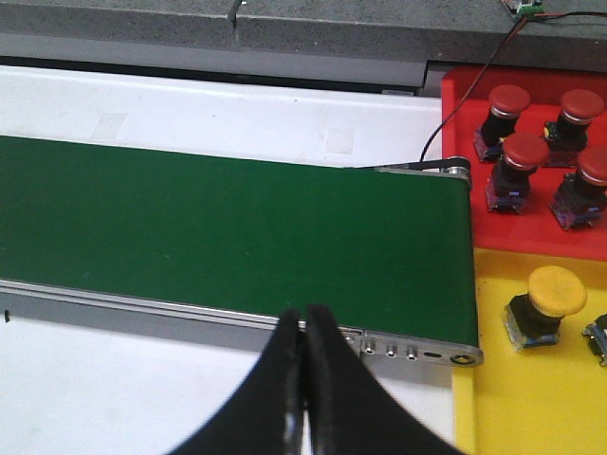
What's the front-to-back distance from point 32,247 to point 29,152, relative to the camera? 6.9 cm
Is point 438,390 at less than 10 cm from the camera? No
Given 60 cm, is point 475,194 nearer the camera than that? Yes
